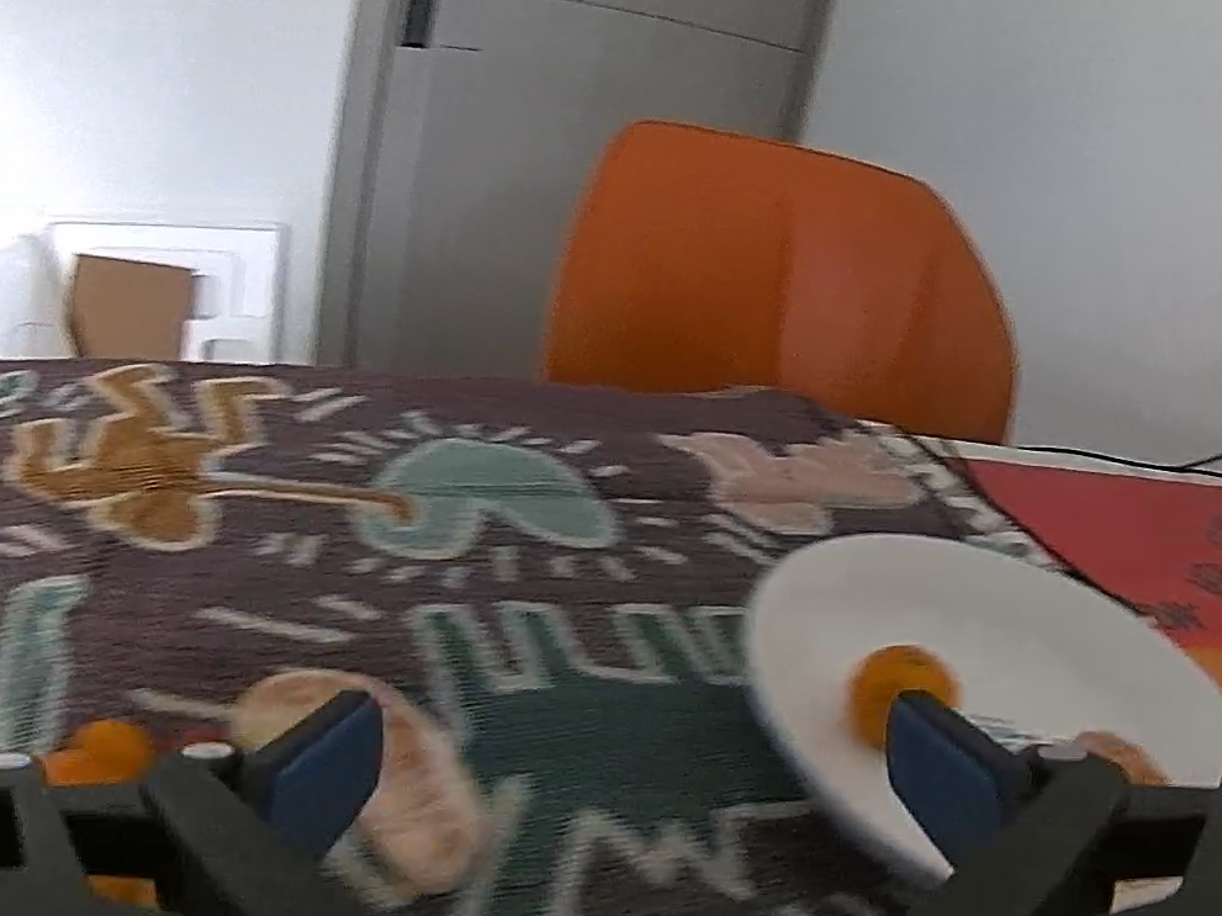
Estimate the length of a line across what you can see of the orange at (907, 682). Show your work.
True size ≈ 3.7 cm
Edge pixels: (849, 716), (942, 663)
Apparent size = √((942 − 849)² + (716 − 663)²) = 107 px
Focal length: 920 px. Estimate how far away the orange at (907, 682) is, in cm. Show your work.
Distance from the camera = focal length × true size / apparent size = 920 × 3.7 / 107 = 31.8 cm
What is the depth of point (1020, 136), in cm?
116.4
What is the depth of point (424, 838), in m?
0.22
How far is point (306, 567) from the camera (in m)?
0.33
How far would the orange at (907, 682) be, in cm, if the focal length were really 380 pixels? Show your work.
Distance from the camera = focal length × true size / apparent size = 380 × 3.7 / 107 = 13.1 cm
